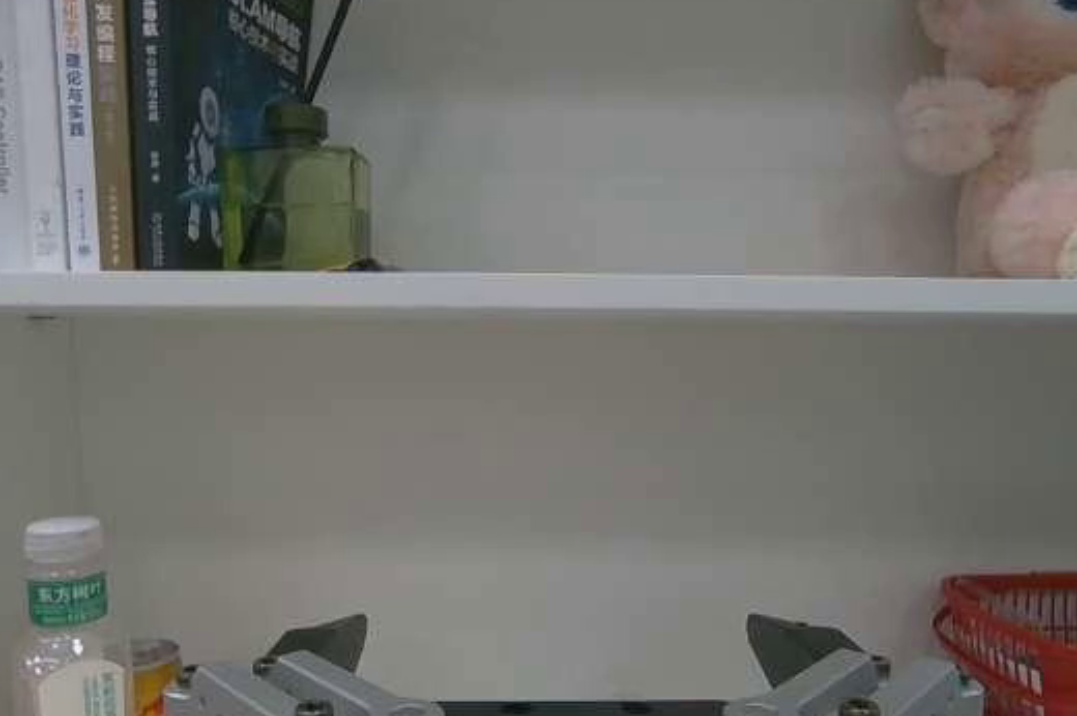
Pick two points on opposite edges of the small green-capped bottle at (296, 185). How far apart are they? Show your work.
Real size ≈ 9.3 cm
Opposite edges: (222, 185), (369, 185)
Size in pixels = 369 - 222 = 147 px
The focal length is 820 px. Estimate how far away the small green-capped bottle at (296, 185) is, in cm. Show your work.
Depth = focal length * real size / size in pixels = 820 * 9.3 / 147 = 51.9 cm
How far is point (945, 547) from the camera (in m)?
0.694
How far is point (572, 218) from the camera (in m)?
0.655
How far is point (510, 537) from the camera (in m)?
0.685
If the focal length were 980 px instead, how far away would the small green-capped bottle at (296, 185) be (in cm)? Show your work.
Depth = focal length * real size / size in pixels = 980 * 9.3 / 147 = 62.0 cm
